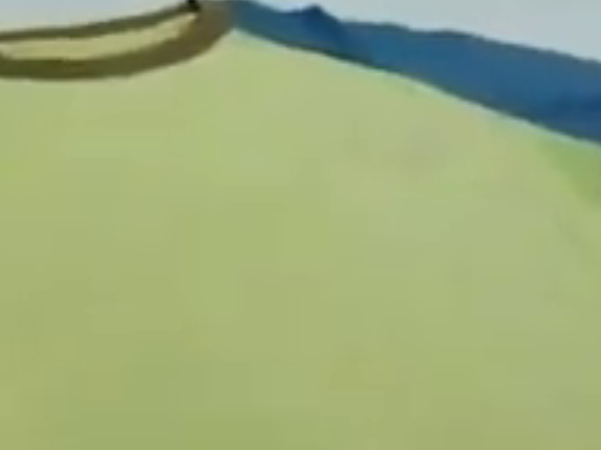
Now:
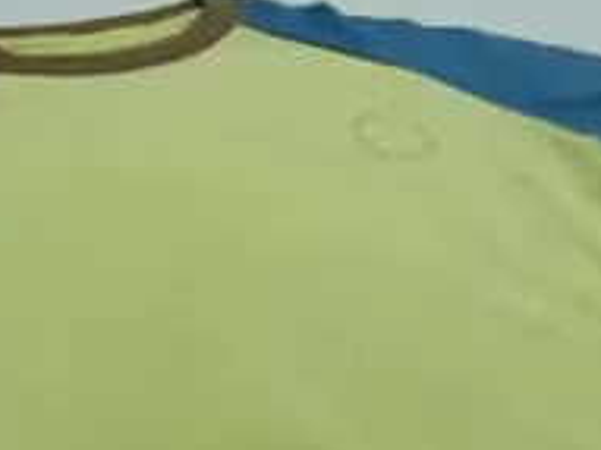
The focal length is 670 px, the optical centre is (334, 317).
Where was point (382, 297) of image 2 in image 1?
[379, 301]
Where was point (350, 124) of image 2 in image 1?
[347, 129]
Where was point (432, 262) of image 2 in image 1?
[428, 267]
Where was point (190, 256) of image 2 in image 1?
[189, 260]
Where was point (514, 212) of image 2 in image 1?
[509, 217]
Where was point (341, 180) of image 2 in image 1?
[338, 186]
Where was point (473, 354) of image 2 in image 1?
[469, 358]
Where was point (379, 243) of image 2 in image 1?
[375, 248]
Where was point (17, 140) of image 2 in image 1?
[16, 144]
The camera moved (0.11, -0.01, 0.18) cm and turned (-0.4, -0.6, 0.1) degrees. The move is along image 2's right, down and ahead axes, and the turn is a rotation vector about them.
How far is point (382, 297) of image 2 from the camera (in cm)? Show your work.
Match in image 1: (379, 301)
Lens distortion: small
Without the rotation = (379, 301) rotated by (0.4, 0.6, -0.1) degrees = (386, 296)
Disparity in x = 386 - 382 = 4 px, too small to triangulate
Estimated depth ≈ 19.5 cm
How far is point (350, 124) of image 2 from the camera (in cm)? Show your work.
Match in image 1: (347, 129)
Lens distortion: small
Without the rotation = (347, 129) rotated by (0.4, 0.6, -0.1) degrees = (354, 124)
Disparity in x = 354 - 350 = 4 px, too small to triangulate
Estimated depth ≈ 25.6 cm
